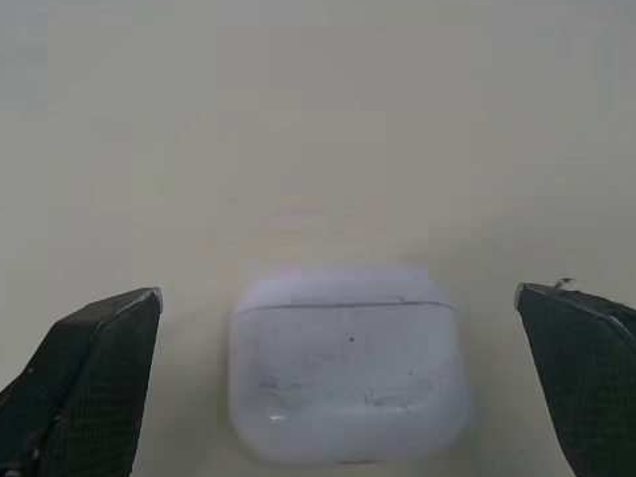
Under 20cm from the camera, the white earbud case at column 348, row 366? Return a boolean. True
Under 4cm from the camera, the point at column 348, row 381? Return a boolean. False
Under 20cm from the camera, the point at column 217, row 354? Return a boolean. True
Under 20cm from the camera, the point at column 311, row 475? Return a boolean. True
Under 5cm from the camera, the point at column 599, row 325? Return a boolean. False
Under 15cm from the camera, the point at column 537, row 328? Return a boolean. True
